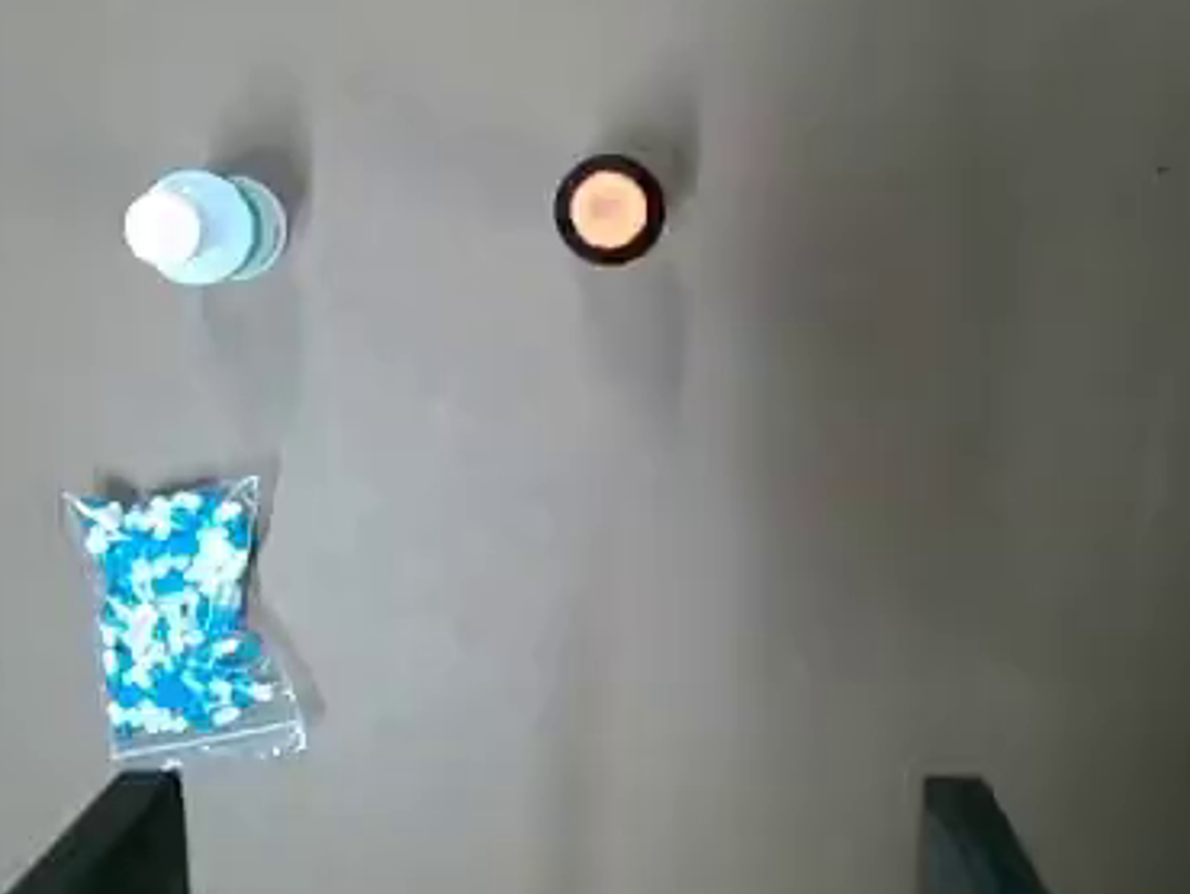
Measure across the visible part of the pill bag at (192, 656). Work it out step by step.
Real size ≈ 12.7 cm
Edges: (161, 492), (210, 751)
Size in pixels = sqrt((210 - 161)^2 + (751 - 492)^2) = 264 px
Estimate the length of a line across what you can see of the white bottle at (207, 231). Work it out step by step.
Real size ≈ 4.5 cm
Edges: (207, 172), (207, 284)
Size in pixels = 284 - 172 = 112 px
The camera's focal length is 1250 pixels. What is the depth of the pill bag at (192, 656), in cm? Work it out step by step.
Depth = focal length * real size / size in pixels = 1250 * 12.7 / 264 = 60.1 cm
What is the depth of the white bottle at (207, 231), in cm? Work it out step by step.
Depth = focal length * real size / size in pixels = 1250 * 4.5 / 112 = 50.2 cm
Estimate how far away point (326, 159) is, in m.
0.562
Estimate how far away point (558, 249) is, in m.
0.568
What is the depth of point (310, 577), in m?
0.586
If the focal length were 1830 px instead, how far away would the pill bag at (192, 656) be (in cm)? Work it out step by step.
Depth = focal length * real size / size in pixels = 1830 * 12.7 / 264 = 88.0 cm
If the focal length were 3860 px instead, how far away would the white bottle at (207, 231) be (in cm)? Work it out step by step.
Depth = focal length * real size / size in pixels = 3860 * 4.5 / 112 = 155.1 cm
